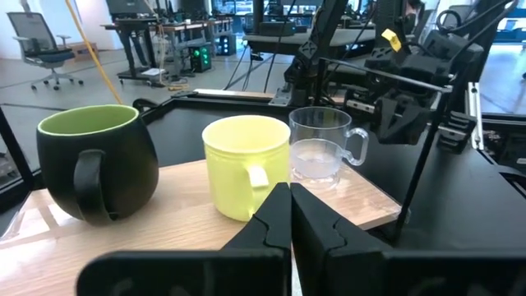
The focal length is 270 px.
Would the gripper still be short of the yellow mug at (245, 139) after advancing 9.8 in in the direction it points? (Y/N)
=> N.
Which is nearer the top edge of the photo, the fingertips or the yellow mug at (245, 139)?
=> The yellow mug at (245, 139).
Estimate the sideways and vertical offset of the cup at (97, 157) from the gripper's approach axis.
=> Left 6.1 in and down 1.1 in.
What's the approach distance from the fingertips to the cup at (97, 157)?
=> 4.6 in.
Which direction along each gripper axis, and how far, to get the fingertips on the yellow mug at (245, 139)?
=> Left 1.3 in, down 1.4 in and forward 7.7 in.
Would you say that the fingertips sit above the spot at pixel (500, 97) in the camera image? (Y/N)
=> N.
